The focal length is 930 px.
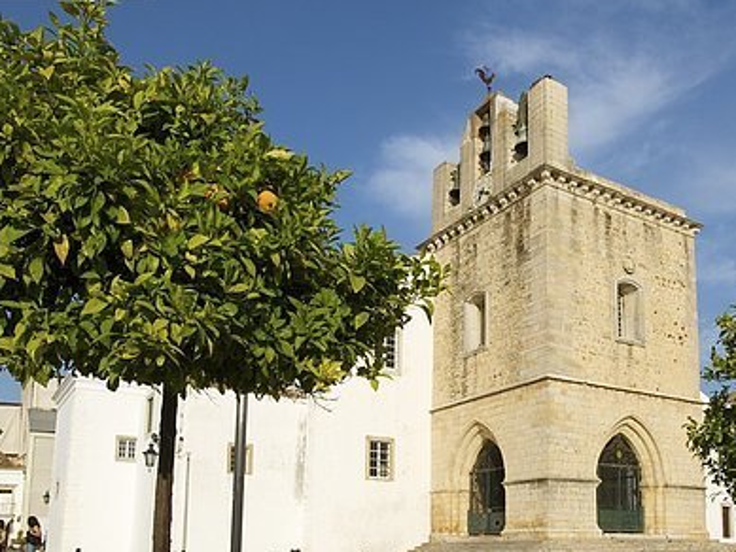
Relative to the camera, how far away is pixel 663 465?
26202 mm

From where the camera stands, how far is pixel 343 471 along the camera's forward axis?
27.1 m

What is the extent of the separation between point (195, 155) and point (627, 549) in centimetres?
2139

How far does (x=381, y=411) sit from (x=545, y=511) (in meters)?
6.56

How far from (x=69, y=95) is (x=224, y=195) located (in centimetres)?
114

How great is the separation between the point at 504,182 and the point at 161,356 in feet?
79.9

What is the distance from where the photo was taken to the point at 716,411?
31.3 ft

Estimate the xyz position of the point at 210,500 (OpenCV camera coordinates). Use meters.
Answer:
(-4.27, 6.13, 25.95)

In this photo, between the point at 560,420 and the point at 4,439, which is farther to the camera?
the point at 4,439

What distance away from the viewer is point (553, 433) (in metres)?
24.1

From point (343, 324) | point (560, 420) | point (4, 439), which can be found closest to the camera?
point (343, 324)

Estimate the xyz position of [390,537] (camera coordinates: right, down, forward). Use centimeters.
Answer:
(69, 774, 2764)

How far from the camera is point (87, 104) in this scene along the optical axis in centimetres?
515

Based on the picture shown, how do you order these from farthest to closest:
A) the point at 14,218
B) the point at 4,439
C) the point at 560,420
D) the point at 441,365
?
1. the point at 4,439
2. the point at 441,365
3. the point at 560,420
4. the point at 14,218

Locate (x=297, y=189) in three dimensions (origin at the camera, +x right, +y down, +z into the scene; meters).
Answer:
(-0.43, -0.54, 5.86)

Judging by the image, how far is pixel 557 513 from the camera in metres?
23.7

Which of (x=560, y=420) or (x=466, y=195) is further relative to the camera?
(x=466, y=195)

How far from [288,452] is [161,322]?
22.7 meters

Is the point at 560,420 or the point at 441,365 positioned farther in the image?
the point at 441,365

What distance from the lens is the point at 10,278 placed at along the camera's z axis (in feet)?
17.1

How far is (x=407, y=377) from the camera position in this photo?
29.5 m

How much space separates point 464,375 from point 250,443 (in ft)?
22.0

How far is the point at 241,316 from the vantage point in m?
5.28
